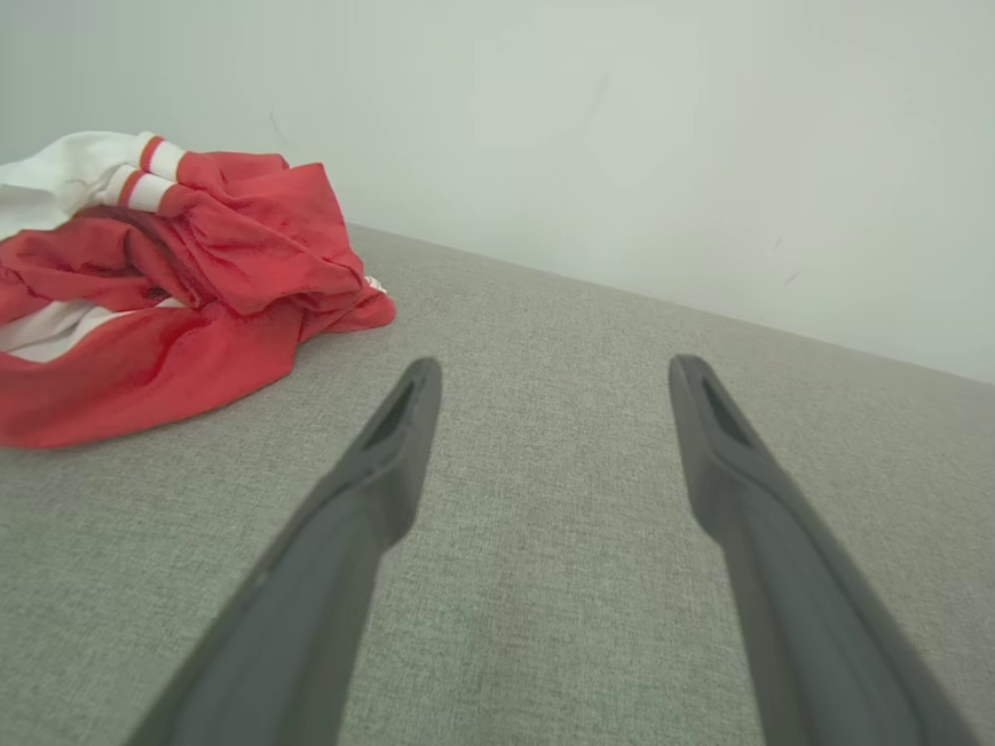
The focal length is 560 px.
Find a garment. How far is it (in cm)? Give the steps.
Location: (124, 299)
Edges: (32, 156), (154, 426)
Size in the image = √((154 - 32)² + (426 - 156)²) = 296 px
Physical size ≈ 11.6 cm
Distance from the camera = focal length × physical size / size in the image = 560 × 11.6 / 296 = 21.9 cm
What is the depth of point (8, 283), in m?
0.206
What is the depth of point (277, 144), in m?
0.597
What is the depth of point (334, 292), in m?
0.282
